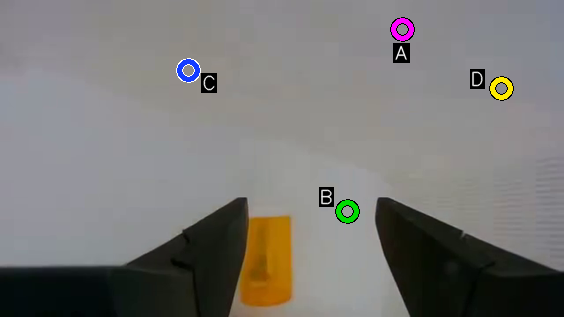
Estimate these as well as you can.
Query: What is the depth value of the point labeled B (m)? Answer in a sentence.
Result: The depth is 0.274 meters.
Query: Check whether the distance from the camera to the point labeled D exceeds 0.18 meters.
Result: Yes
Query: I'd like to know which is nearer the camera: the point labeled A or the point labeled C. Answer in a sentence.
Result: The point labeled C sits closer.
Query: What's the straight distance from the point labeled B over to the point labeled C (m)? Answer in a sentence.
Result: That's roughly 0.196 meters.
